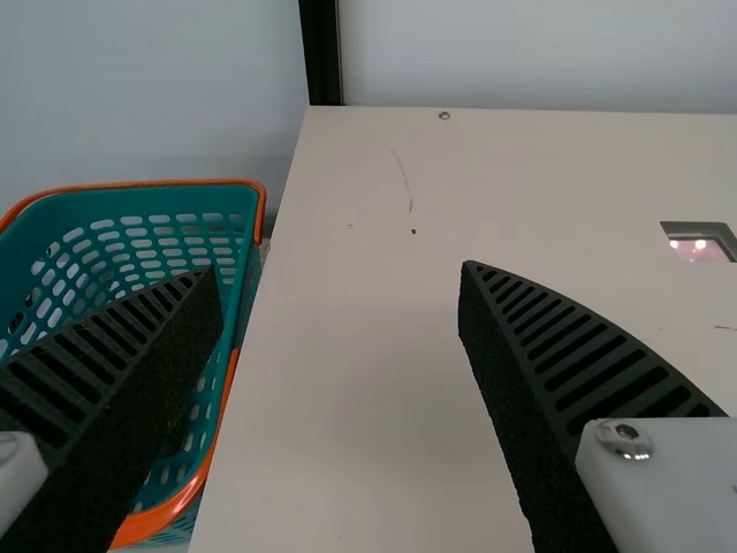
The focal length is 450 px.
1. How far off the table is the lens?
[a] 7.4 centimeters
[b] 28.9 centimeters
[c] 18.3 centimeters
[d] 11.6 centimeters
b
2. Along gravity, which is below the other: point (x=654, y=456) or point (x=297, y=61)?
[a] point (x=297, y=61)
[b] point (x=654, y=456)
a
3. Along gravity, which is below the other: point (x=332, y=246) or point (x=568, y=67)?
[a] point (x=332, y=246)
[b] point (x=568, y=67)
a
